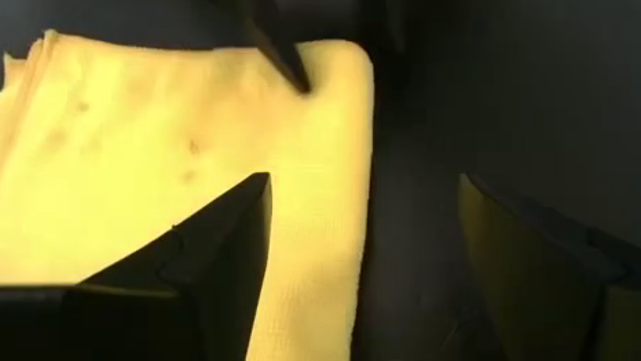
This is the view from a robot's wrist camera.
Q: Is the pale yellow towel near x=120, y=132 less than 11 in from where the fingers end? Reply YES or NO.
A: YES
